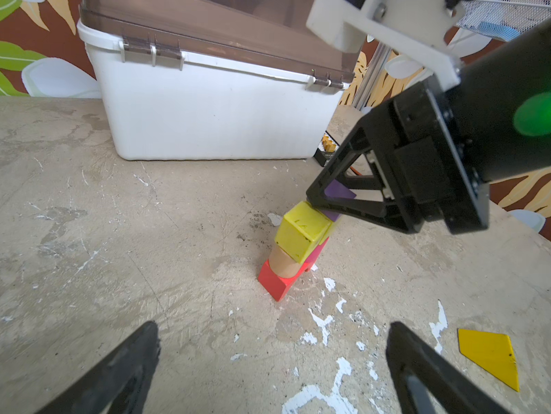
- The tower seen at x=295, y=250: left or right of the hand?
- right
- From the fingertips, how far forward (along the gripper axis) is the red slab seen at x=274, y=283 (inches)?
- 4.0 inches
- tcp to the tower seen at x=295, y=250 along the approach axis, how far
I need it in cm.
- 8.6 centimeters
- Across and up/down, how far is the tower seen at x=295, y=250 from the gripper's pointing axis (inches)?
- 0.8 inches to the right, then 1.0 inches down
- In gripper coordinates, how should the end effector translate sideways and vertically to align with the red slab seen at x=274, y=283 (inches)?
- 0.2 inches to the right, then 2.8 inches down
